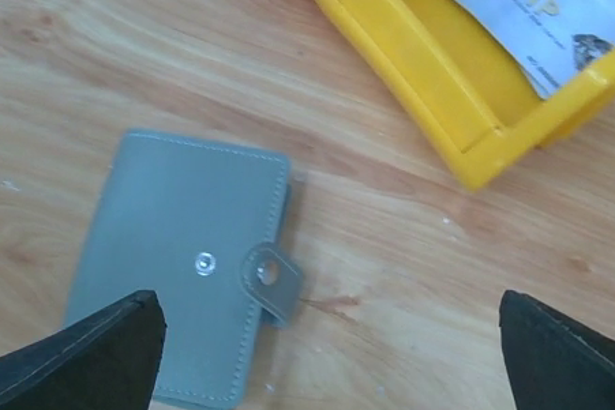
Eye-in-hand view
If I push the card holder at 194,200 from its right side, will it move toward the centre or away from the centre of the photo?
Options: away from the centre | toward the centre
away from the centre
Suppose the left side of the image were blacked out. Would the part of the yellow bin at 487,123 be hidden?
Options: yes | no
no
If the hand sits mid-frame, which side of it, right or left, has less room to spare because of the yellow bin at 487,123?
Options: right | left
right
